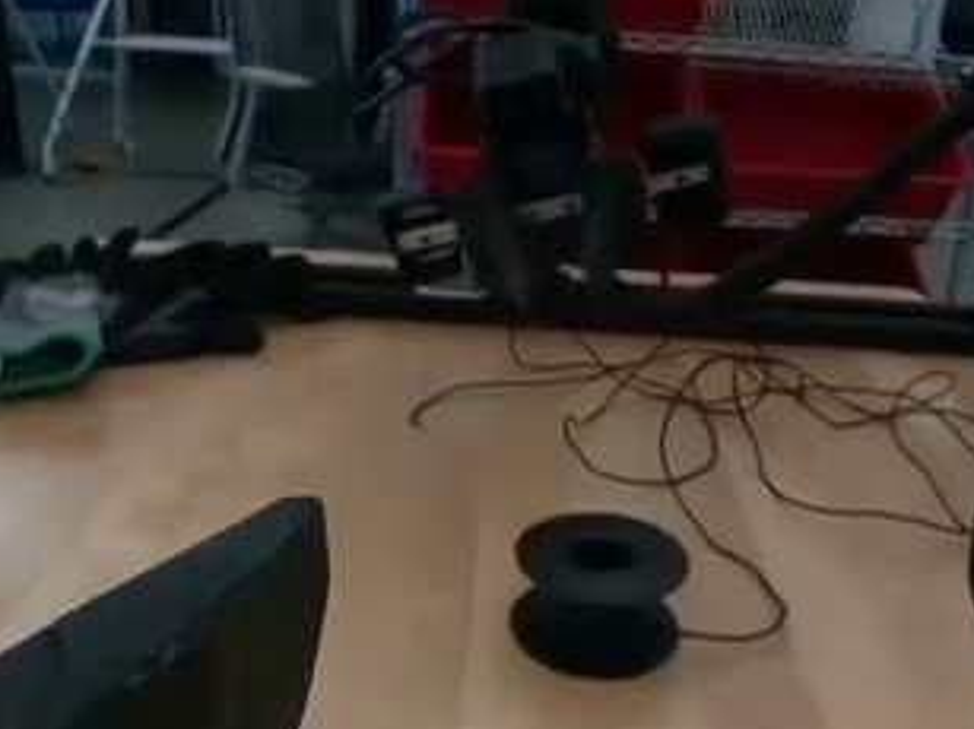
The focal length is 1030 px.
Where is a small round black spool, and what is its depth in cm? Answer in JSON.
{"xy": [601, 562], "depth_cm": 41.4}
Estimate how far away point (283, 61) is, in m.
3.294
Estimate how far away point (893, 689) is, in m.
0.395
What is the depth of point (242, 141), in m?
3.308
